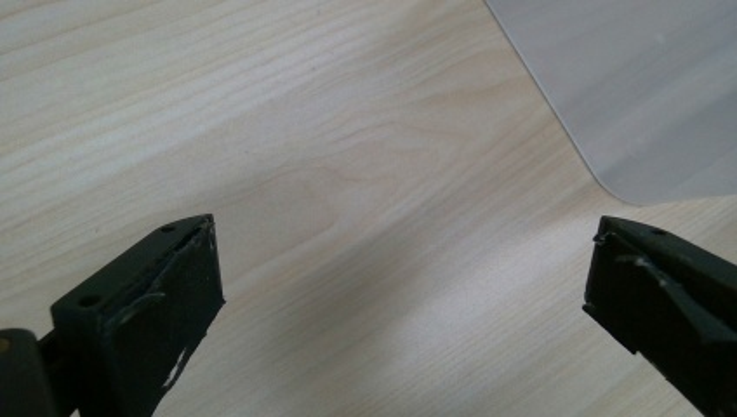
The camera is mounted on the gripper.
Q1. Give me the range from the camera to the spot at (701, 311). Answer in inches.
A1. Approximately 2.5 inches.

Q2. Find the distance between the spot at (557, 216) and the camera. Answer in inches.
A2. Maybe 6.8 inches.

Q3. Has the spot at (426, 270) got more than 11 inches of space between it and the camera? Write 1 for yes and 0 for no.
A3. 0

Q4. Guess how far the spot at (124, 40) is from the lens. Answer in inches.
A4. I'd say 6.2 inches.

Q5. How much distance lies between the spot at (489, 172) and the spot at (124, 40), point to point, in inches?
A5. Best guess: 6.6 inches.

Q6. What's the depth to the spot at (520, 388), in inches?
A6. It's roughly 6.3 inches from the lens.

